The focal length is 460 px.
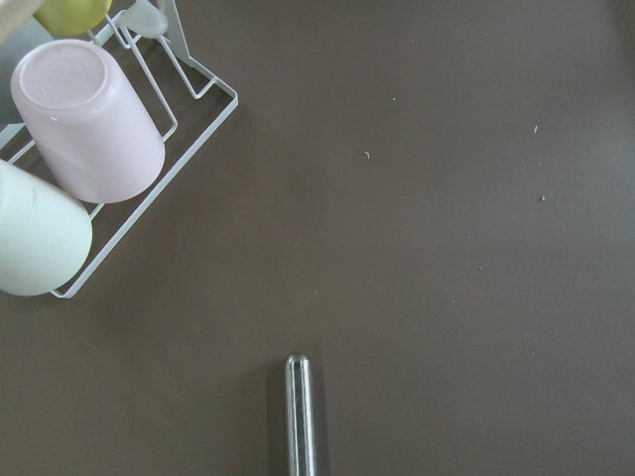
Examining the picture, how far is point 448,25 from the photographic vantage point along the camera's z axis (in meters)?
0.47

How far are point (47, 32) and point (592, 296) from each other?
0.50 meters

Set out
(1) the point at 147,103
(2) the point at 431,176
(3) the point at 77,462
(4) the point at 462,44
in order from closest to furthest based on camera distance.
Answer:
(3) the point at 77,462, (1) the point at 147,103, (2) the point at 431,176, (4) the point at 462,44

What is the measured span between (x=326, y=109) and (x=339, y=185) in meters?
0.07

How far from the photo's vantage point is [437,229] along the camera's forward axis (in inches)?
16.99

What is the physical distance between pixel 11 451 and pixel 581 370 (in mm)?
489

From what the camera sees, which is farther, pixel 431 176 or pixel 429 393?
pixel 431 176

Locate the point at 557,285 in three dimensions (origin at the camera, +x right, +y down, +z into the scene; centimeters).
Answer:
(22.7, 4.2, 43.8)

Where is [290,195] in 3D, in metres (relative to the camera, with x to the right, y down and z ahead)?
(-0.025, -0.041, 0.419)

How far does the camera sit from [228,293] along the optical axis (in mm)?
397

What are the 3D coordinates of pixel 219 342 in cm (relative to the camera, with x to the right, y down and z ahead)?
(-8.3, 8.6, 38.9)

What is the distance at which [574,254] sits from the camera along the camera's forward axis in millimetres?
445

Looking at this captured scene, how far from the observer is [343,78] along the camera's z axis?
1.460 ft

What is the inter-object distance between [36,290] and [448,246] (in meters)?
0.33

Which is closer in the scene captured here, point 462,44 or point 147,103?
point 147,103

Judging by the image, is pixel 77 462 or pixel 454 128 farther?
pixel 454 128

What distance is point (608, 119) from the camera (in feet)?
1.56

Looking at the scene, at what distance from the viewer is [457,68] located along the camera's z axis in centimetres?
46.3

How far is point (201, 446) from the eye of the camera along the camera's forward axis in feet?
1.23

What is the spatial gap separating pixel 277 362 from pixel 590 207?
13.38 inches

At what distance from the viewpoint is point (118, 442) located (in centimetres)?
36.6

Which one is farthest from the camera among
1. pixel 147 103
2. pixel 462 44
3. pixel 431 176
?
pixel 462 44

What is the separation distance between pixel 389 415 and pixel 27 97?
348 millimetres
